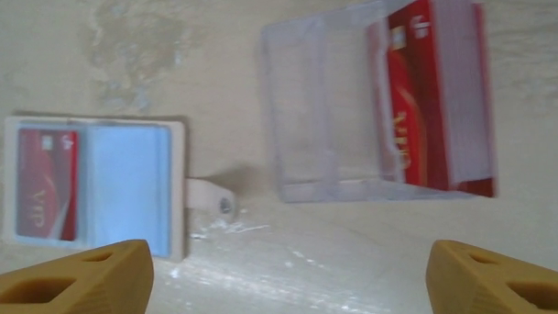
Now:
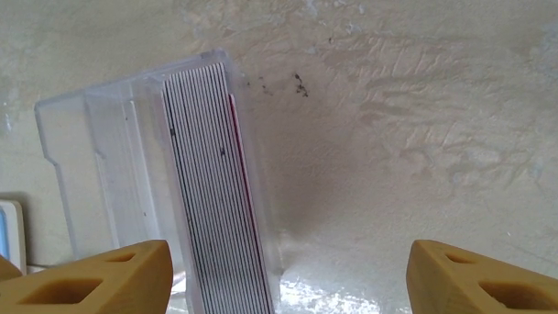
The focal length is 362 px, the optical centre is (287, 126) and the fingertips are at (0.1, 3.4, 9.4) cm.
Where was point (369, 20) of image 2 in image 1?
out of view
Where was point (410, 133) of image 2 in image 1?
[521, 70]
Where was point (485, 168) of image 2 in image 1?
out of view
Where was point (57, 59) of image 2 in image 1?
[232, 7]
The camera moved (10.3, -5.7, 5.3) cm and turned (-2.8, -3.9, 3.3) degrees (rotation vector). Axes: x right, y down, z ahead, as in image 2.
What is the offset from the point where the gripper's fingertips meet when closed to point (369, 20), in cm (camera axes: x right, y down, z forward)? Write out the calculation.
Same point in image 1: out of view, so can't triangulate
Estimated depth ≈ 15.6 cm
Right of the camera = (x − centre x) × depth / focal length = (369 − 287) × 15.6 / 362 = 3.5 cm
Down from the camera = (y − centre y) × depth / focal length = (20 − 126) × 15.6 / 362 = -4.6 cm
Offset = (right, down, depth) − fingertips = (3.5, -4.6, 15.6) − (0.1, 3.4, 9.4) = (3.4, -8.0, 6.2) cm
Between the fingers? no
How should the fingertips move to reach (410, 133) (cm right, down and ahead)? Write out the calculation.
Same point in image 1: (521, 70)
Lens distortion: small
Without the rotation = (521, 70) rotated by (2.8, 3.9, -3.3) degrees = (556, 34)
Disparity in x = 556 − 410 = 146 px
Pixels from centre = 556 − 287 = 269 px
Depth = (focal length × move right − pixels from centre × move ahead) / disparity = (362 × 10.3 − 269 × 5.3) / 146 = (3728.6 − 1425.7) / 146 = 2302.9 / 146 = 15.8 cm
Right of the camera = (x − centre x) × depth / focal length = (410 − 287) × 15.8 / 362 = 5.4 cm
Down from the camera = (y − centre y) × depth / focal length = (133 − 126) × 15.8 / 362 = 0.3 cm
Offset = (right, down, depth) − fingertips = (5.4, 0.3, 15.8) − (0.1, 3.4, 9.4) = (5.3, -3.1, 6.4) cm
Between the fingers? no
